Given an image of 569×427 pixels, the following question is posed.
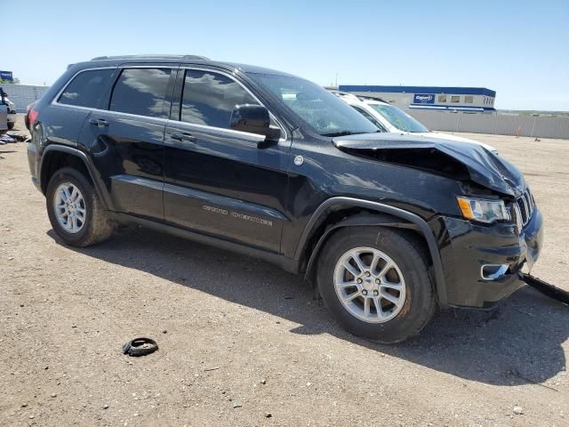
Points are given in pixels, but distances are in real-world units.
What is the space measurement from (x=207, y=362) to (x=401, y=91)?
63.3m

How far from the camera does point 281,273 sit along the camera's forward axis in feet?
14.6

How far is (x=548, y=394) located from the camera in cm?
273

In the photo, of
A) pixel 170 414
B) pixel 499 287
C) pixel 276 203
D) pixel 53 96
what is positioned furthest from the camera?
pixel 53 96

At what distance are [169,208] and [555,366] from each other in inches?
124

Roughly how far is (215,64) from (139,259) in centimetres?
206

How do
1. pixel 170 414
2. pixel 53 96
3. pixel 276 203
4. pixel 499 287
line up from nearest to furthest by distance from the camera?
pixel 170 414 < pixel 499 287 < pixel 276 203 < pixel 53 96

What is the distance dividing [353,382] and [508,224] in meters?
1.39

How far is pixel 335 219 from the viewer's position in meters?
3.36

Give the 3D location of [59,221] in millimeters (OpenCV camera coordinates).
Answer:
(-2390, 80, 4883)

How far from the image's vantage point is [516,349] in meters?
3.24

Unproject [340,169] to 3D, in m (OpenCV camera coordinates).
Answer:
(0.39, -0.31, 3.21)

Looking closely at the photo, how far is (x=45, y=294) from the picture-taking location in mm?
3736

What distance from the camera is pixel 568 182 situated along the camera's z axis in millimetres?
11258

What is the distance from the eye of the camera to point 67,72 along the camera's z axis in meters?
4.93

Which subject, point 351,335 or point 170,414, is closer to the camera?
point 170,414

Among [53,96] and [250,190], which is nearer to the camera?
[250,190]

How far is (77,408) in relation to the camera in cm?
240

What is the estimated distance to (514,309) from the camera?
12.8 feet

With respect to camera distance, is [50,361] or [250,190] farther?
[250,190]

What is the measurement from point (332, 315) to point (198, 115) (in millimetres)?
1984

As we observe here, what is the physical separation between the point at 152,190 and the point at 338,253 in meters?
1.85

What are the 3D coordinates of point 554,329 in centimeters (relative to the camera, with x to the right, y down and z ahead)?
(209, 90, 357)
